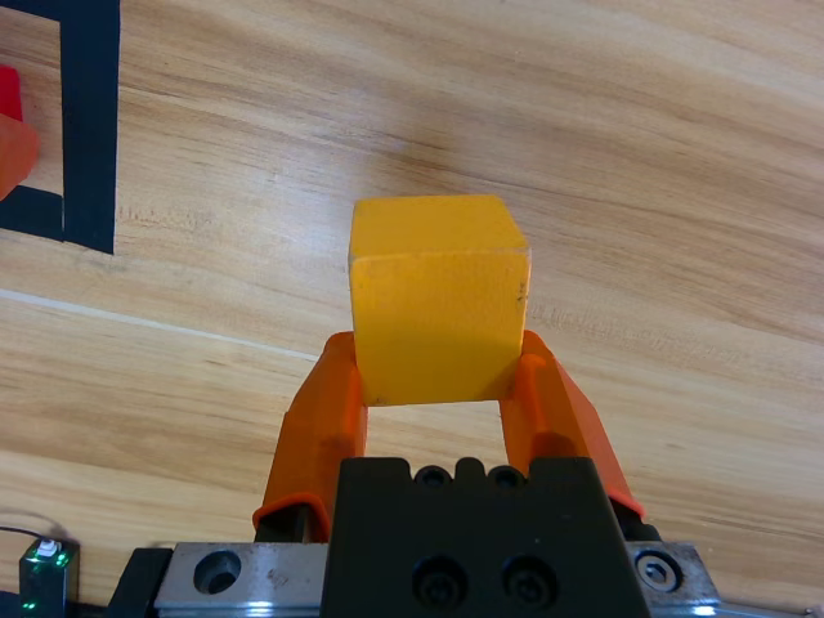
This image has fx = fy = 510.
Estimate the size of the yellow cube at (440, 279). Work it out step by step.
Physical size ≈ 5.3 cm
Edge pixels: (436, 197), (446, 400)
Size in the image = √((446 − 436)² + (400 − 197)²) = 203 px
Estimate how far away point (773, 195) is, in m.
0.208
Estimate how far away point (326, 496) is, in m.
0.092
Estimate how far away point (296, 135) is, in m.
0.193
